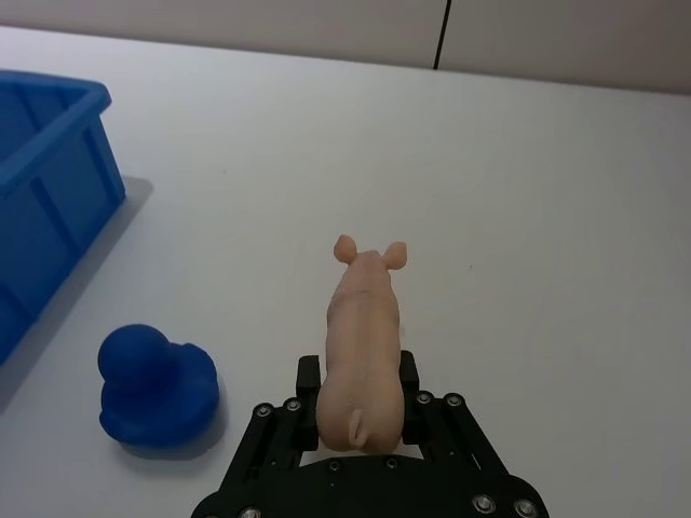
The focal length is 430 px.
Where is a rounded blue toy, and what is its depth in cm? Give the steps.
Position in the image: (159, 396)
Edges: (158, 330), (158, 447)
Size in pixels = 447 - 330 = 117 px
Actual size ≈ 4.4 cm
Depth = focal length * actual size / size in pixels = 430 * 4.4 / 117 = 16.2 cm
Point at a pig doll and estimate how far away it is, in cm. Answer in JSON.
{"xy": [361, 409], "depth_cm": 14.1}
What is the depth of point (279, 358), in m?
0.21
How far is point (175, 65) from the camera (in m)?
0.42
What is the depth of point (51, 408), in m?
0.18
